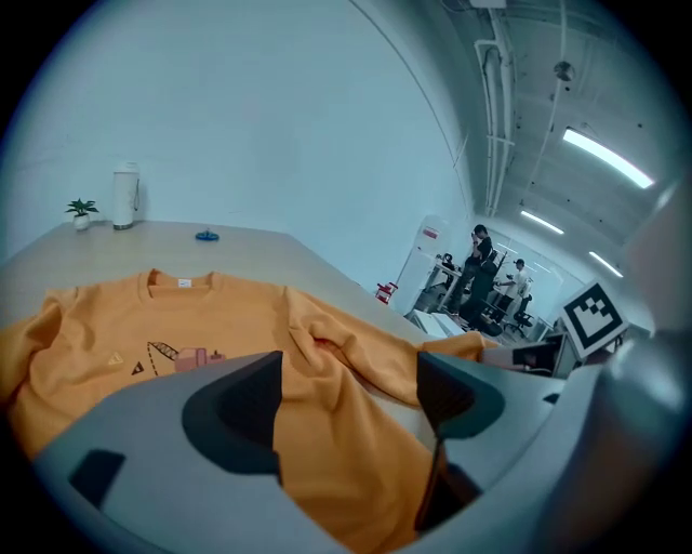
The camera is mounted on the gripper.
Depth comparison of the surface at (448,282) and the surface at (275,216): the farther is the surface at (448,282).
The surface at (455,183) sits 202.1cm from the camera.
The depth of the surface at (349,177) is 85.6cm.
In camera coordinates, the surface at (236,329) has a depth of 18.0cm.
Of the surface at (210,341) and the surface at (354,324), the more remote from the camera is the surface at (354,324).
Measured in 3D, the distance from the surface at (354,324) to the surface at (210,341) is 21.9cm.
distance from the surface at (349,177) to the surface at (236,329) is roughly 94.0cm
